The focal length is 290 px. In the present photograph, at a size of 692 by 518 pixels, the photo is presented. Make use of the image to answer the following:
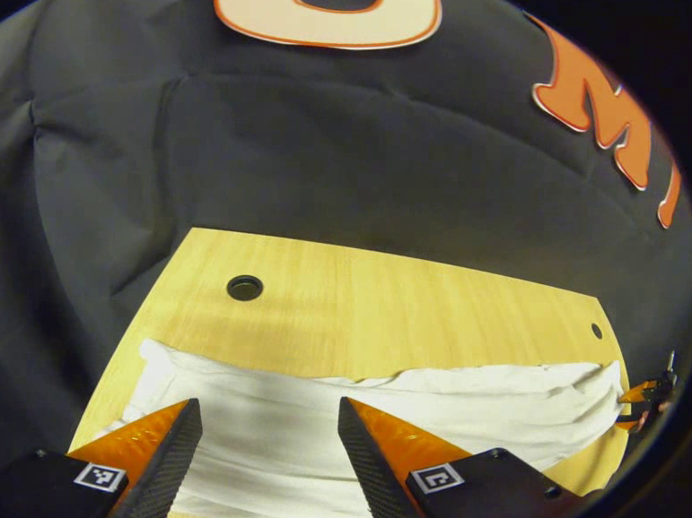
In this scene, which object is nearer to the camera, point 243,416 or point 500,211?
point 243,416

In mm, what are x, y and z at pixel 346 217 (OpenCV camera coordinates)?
(2, -82, 498)

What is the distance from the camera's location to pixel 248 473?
196 millimetres

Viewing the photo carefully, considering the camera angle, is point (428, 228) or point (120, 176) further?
point (428, 228)

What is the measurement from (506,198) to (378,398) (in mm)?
435

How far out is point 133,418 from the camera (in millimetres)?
200

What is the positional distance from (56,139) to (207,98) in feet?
0.819

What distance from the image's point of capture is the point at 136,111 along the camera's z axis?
27.9cm

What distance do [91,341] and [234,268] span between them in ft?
1.313

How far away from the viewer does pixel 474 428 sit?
0.288 metres

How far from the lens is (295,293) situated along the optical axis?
43.4cm

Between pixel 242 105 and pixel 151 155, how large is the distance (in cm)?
16.6

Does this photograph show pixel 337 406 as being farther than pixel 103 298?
No

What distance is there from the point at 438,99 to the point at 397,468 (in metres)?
0.444

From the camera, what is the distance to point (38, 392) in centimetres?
28.1

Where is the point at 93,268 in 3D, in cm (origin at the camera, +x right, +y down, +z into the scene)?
(-42.0, 0.6, 34.7)

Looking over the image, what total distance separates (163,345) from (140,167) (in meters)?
0.309

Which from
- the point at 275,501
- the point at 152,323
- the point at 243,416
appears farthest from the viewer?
the point at 152,323

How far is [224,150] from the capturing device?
0.382 meters

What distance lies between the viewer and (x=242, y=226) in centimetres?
50.0

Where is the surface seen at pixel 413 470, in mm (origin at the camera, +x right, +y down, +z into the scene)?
(30, 79, 72)

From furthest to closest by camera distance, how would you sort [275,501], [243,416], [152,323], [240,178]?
[240,178]
[152,323]
[243,416]
[275,501]

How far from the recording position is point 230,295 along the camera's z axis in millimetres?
399
